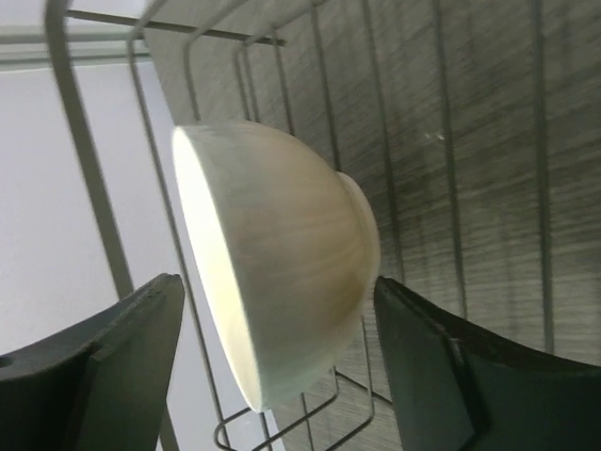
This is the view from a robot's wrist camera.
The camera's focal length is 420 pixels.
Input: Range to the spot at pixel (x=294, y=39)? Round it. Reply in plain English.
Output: From where the picture was taken, the spot at pixel (x=294, y=39) is about 0.23 m away.
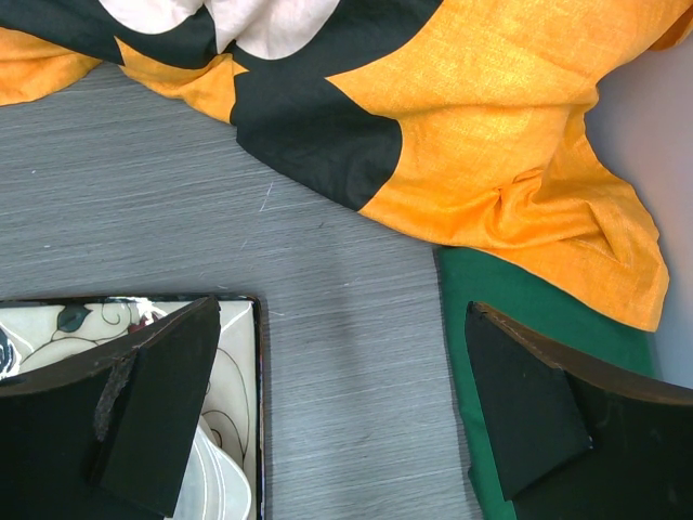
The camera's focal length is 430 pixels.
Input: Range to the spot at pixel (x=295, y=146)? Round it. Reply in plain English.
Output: From where the picture was taken, the spot at pixel (x=295, y=146) is about 0.33 m away.
